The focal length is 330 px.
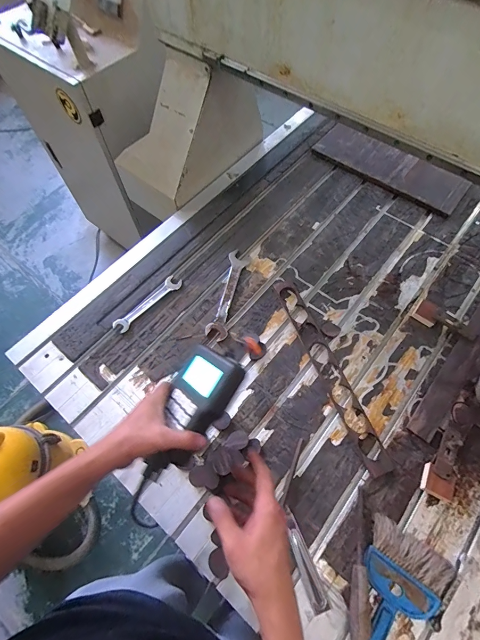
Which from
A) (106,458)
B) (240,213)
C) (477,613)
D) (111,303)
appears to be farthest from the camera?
(240,213)

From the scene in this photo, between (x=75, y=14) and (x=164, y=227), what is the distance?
0.75 meters

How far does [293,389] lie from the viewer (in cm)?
70.2

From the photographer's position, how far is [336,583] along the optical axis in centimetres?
55.3

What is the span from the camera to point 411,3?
1.460 feet

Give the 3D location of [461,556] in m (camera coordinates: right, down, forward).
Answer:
(0.382, 0.408, 0.567)

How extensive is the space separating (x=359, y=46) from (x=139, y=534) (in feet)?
5.04

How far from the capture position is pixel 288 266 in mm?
845

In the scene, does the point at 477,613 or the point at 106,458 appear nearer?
the point at 106,458

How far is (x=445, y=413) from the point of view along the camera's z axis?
0.67m

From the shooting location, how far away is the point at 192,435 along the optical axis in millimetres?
405

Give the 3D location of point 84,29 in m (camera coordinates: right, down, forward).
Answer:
(-0.501, -0.940, 1.064)

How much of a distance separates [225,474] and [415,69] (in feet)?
2.39

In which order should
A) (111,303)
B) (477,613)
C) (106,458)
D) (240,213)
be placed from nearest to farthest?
(106,458) → (477,613) → (111,303) → (240,213)

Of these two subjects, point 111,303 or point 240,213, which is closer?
point 111,303

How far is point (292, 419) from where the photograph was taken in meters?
0.68

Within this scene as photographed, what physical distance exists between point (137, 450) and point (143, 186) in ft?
3.02

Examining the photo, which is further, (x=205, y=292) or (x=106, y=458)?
(x=205, y=292)

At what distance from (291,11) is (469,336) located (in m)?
0.72

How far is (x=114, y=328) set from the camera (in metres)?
0.78

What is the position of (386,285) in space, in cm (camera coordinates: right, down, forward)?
(36.3, -8.6, 81.5)

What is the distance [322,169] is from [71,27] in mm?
764

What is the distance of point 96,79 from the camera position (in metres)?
0.96
